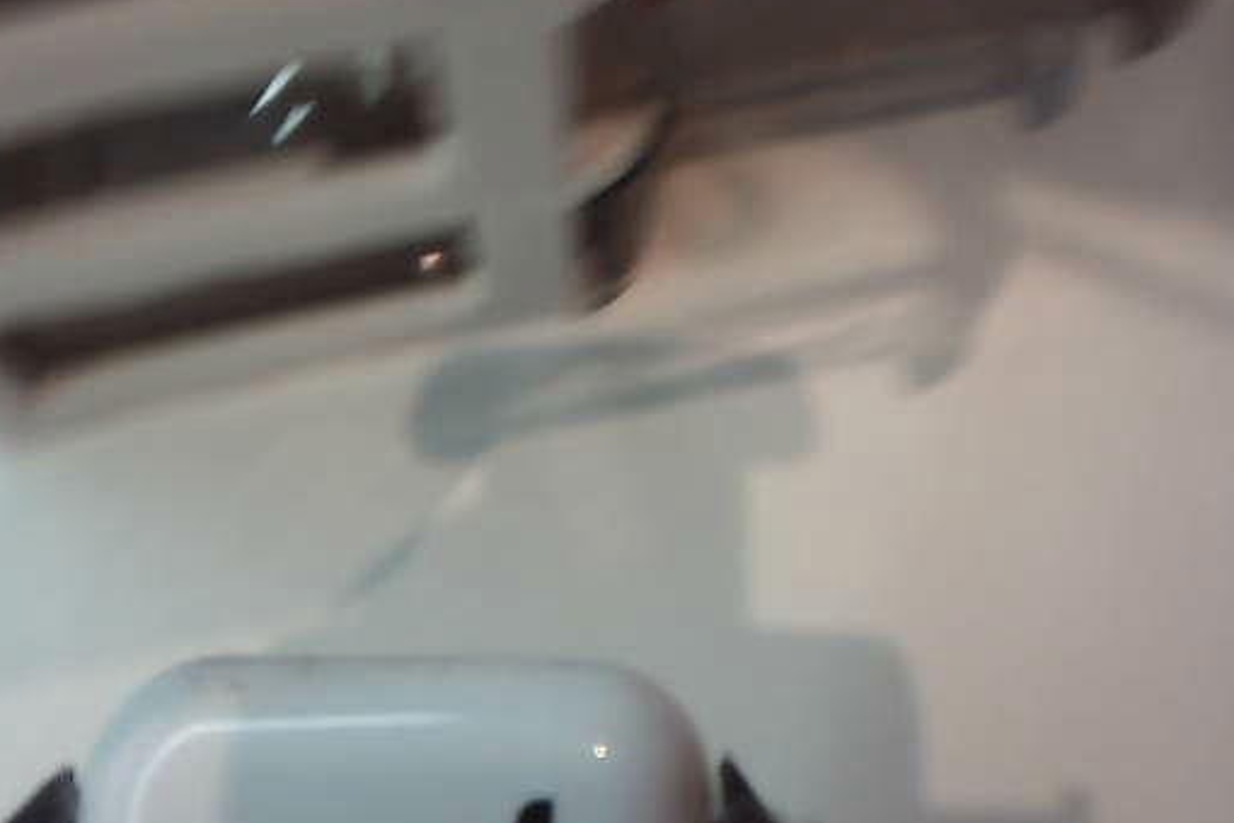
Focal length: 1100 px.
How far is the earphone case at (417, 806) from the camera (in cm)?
8.5
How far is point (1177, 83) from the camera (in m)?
0.253
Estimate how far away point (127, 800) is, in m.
0.084
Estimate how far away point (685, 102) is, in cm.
26.3
